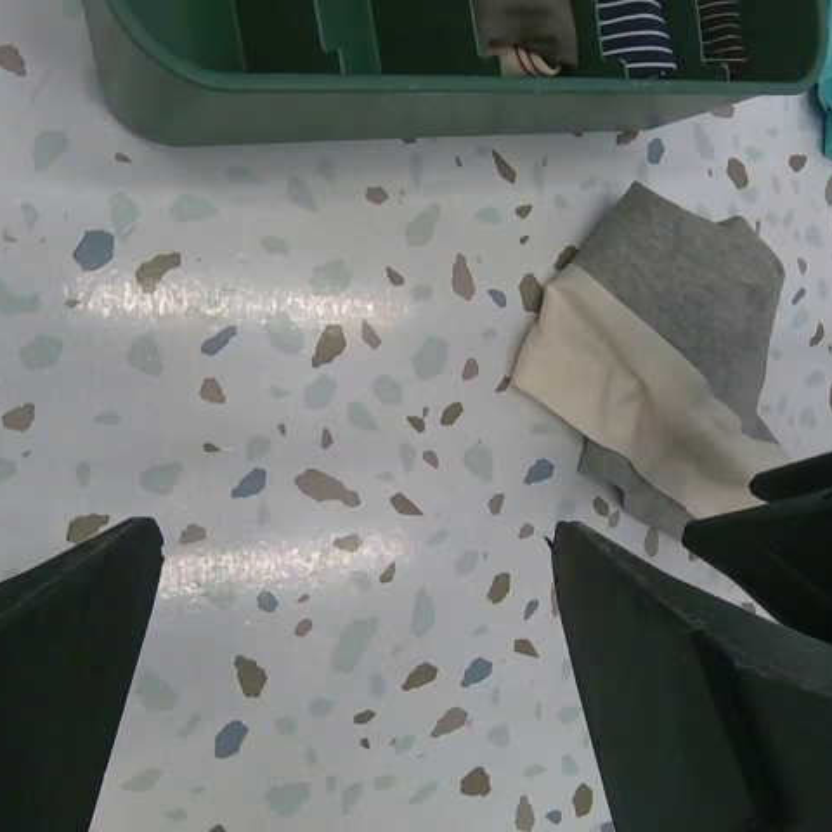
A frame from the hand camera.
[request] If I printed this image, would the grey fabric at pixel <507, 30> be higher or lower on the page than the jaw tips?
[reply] higher
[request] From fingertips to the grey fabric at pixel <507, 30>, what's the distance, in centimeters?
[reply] 19.6
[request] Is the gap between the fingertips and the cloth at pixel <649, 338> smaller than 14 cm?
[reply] no
